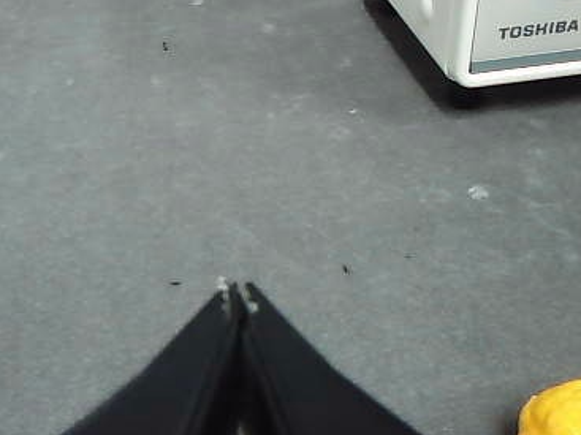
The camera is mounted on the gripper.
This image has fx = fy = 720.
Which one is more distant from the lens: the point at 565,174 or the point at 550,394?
the point at 565,174
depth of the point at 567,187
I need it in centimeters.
35.2 cm
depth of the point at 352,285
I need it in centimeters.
30.4 cm
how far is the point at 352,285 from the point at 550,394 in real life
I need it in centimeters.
9.9 cm
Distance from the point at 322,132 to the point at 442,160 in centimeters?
6.8 cm
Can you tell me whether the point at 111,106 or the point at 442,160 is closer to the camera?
the point at 442,160
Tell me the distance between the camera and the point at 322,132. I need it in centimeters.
39.9 cm
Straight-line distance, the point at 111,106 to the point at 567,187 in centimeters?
25.7 cm
